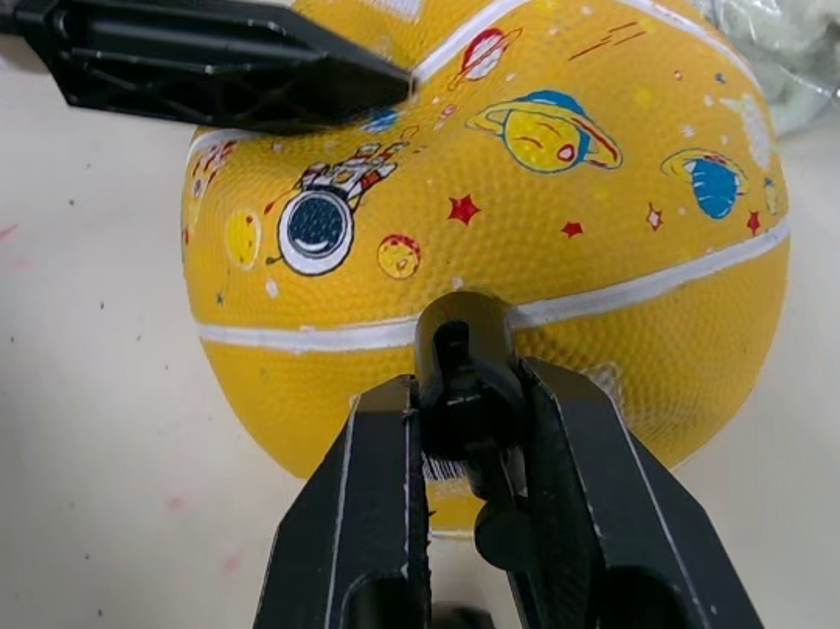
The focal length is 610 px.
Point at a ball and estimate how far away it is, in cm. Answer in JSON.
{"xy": [578, 168], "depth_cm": 11.8}
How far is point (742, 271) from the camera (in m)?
0.133
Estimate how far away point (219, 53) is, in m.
0.126
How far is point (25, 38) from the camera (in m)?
0.125
